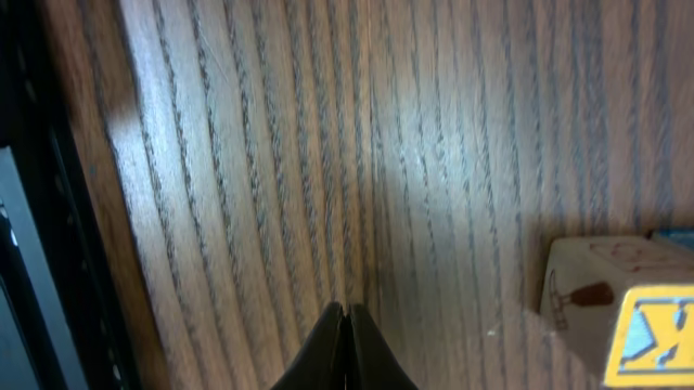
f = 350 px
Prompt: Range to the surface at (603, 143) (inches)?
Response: I'd estimate 4.1 in.

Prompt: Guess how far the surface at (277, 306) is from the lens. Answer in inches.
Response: It's about 4.6 in away.

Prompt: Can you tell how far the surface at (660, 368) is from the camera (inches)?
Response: Roughly 3.5 in from the viewpoint.

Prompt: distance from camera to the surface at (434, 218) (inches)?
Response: 4.3 in from the camera.

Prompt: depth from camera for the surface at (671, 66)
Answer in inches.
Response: I'd say 3.9 in.

